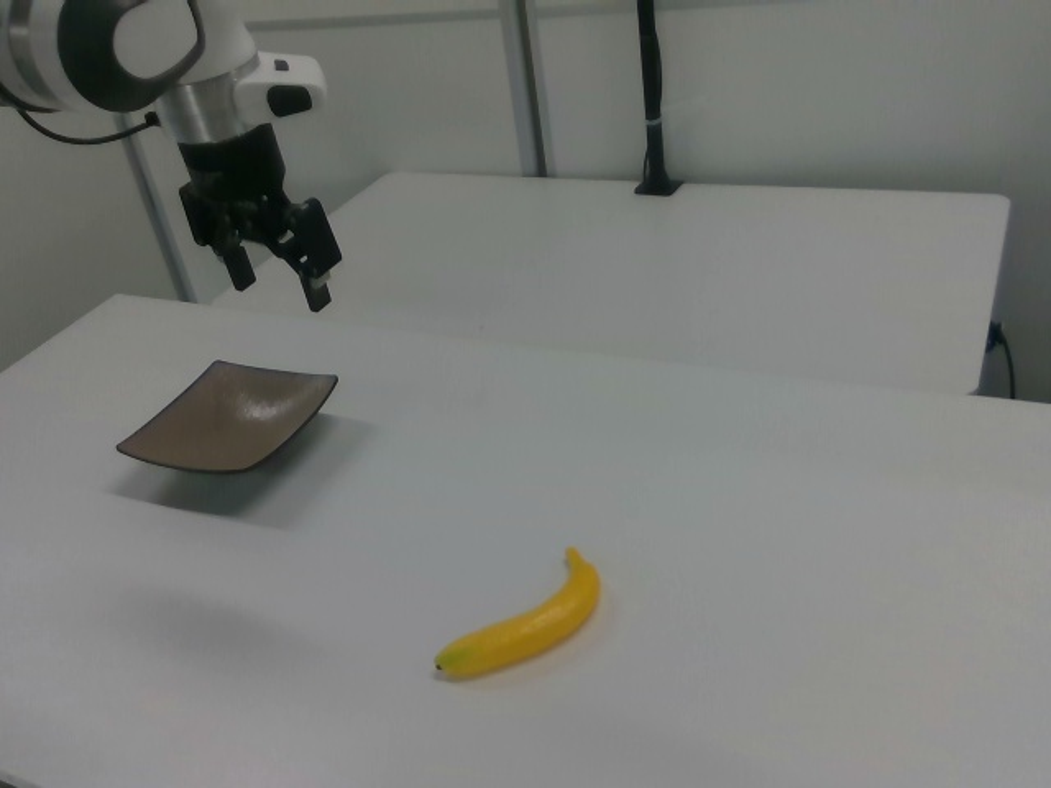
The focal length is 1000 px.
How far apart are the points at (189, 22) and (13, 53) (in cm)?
11.3
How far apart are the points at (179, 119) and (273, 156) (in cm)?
8.0
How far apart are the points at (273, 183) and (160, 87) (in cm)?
14.4
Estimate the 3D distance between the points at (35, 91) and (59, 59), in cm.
4.6
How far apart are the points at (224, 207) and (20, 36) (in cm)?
23.2
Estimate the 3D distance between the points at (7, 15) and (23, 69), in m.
0.033
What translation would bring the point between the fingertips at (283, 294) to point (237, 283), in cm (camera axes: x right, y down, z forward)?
-4.4, -1.1, 0.8
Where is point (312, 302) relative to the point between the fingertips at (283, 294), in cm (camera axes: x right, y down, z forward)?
3.5, 1.1, -3.6
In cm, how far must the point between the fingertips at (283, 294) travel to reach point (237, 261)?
5.2
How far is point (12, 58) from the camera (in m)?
0.646
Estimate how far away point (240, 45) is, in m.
0.745
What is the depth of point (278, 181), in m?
0.815
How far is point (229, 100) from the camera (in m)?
0.748
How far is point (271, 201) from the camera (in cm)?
81.4
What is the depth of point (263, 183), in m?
0.803
